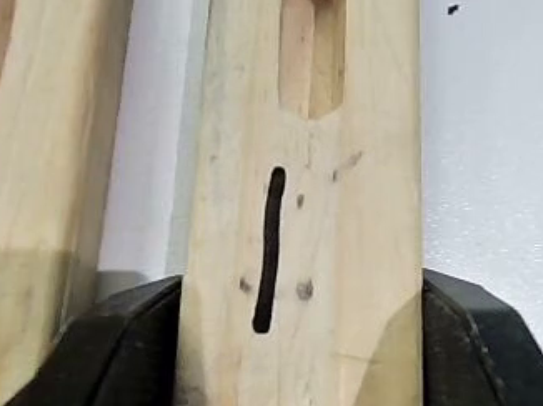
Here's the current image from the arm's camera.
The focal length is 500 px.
Camera distance of the single stroke at [270, 250] (inches)? Round it. Return JSON.
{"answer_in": 3}
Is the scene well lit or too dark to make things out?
Well lit
Is the separation between the spot at pixel [225, 188] and the camera under 5.1 inches? Return JSON.
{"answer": true}
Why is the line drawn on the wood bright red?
It isn't red; the line is black
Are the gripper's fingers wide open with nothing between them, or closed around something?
Closed around a wooden piece
